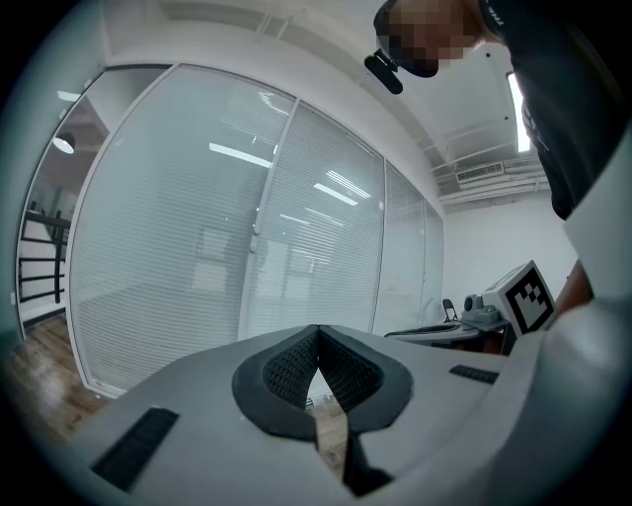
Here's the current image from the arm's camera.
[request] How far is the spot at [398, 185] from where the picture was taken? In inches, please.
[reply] Maybe 61.9 inches.
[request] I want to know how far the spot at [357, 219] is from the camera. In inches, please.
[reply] It's about 46.1 inches away.
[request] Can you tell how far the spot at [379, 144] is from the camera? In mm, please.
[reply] It's 1445 millimetres away.
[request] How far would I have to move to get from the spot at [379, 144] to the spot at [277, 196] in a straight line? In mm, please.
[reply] Approximately 1459 millimetres.
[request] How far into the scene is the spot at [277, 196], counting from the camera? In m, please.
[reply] Roughly 0.844 metres from the viewpoint.
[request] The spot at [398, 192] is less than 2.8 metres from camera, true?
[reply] Yes
